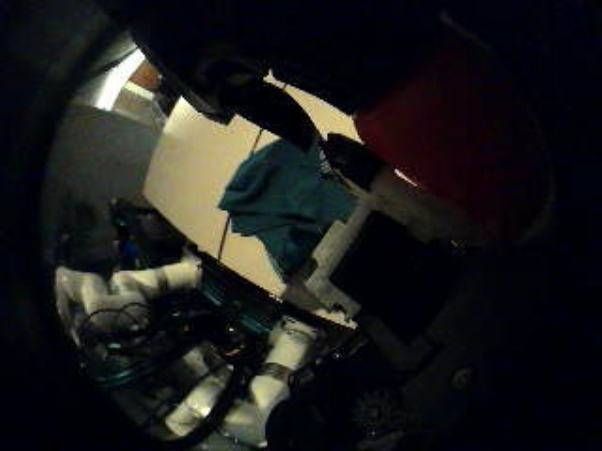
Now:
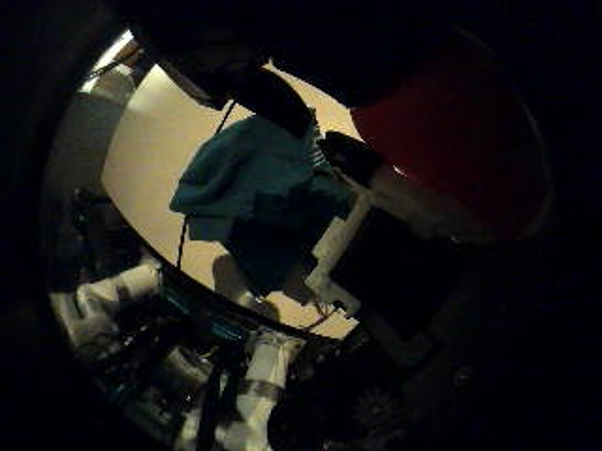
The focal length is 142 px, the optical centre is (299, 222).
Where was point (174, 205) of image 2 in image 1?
[222, 205]
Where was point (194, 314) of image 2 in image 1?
[226, 305]
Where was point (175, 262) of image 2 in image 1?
[216, 254]
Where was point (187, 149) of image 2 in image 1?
[228, 166]
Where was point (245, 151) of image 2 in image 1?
[274, 164]
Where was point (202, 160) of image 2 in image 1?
[243, 172]
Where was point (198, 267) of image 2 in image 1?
[236, 258]
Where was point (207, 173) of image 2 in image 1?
[248, 181]
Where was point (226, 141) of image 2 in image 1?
[260, 159]
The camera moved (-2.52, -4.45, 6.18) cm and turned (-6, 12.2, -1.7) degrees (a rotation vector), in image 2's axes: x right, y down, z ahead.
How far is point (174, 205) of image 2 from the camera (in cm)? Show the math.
In image 1: (222, 205)
Lens distortion: too large to triangulate
Depth ≈ 17.9 cm
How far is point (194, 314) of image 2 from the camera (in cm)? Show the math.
In image 1: (226, 305)
Lens distortion: too large to triangulate
Depth ≈ 32.5 cm
